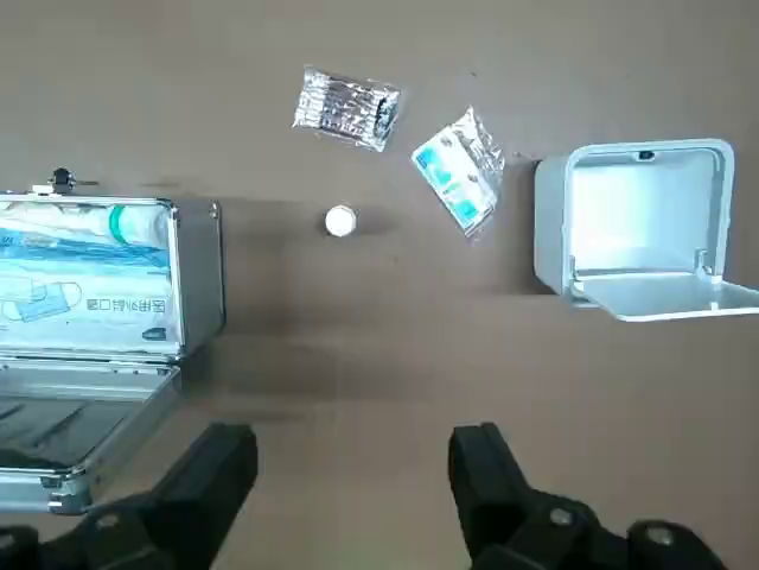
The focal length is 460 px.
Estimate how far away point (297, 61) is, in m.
0.500
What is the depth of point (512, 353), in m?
0.564
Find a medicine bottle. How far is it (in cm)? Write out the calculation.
Location: (339, 221)
Opposite edges: (340, 204), (340, 236)
Size in pixels = 236 - 204 = 32 px
Real size ≈ 3.3 cm
Depth = focal length * real size / size in pixels = 460 * 3.3 / 32 = 47.4 cm
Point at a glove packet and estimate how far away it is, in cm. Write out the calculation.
Location: (461, 173)
Opposite edges: (440, 131), (495, 208)
Size in pixels = sqrt((495 - 440)^2 + (208 - 131)^2) = 95 px
Real size ≈ 10.6 cm
Depth = focal length * real size / size in pixels = 460 * 10.6 / 95 = 51.3 cm
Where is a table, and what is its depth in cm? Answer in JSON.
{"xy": [390, 346], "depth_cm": 56.7}
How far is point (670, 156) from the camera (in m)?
0.451
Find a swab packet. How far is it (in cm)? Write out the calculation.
Location: (348, 107)
Opposite edges: (299, 96), (397, 121)
Size in pixels = sqrt((397 - 299)^2 + (121 - 96)^2) = 101 px
Real size ≈ 11.2 cm
Depth = focal length * real size / size in pixels = 460 * 11.2 / 101 = 51.0 cm
